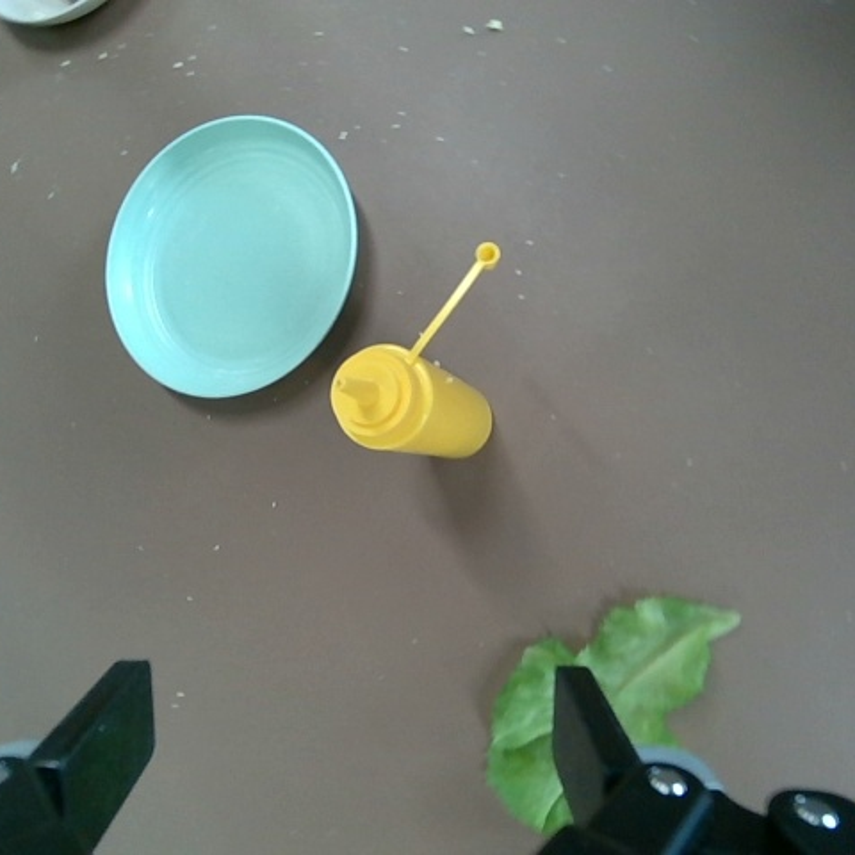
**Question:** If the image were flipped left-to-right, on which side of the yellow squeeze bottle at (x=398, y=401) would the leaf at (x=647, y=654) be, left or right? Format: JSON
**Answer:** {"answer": "left"}

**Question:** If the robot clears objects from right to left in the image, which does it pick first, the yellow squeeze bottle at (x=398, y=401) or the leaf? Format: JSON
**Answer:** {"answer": "the leaf"}

